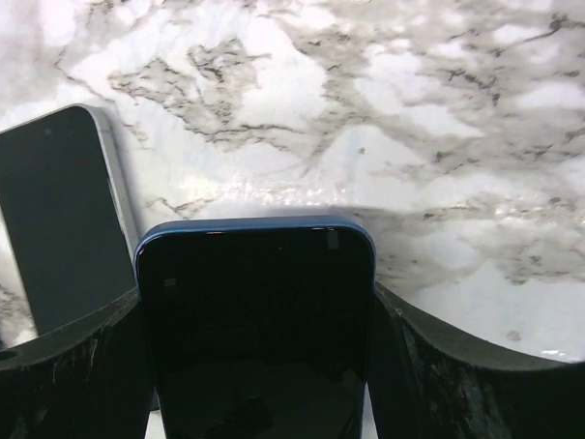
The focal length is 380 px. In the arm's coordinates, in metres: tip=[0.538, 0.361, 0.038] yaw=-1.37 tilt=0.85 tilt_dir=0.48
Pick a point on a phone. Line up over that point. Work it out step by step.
Phone: at (55, 169)
Spot straight below the gripper: (262, 284)
Error right in the picture ~ -0.102 m
Error up in the picture ~ 0.049 m
Picture right, in the arm's axes = (cos(yaw), sin(yaw)) = (cos(-1.37), sin(-1.37)) = (0.199, -0.980)
Picture up, in the arm's axes = (-sin(yaw), cos(yaw)) = (0.980, 0.199)
Move = error right * picture right + error up * picture up = -0.102 * (0.199, -0.980) + 0.049 * (0.980, 0.199) = (0.028, 0.110) m
New position = tip + move = (0.538, 0.361) + (0.028, 0.110) = (0.566, 0.471) m
Distance to move = sqrt(0.028**2 + 0.110**2) = 0.114 m
Already lined up (within 0.02 m)? 0.114 >= 0.02, so no
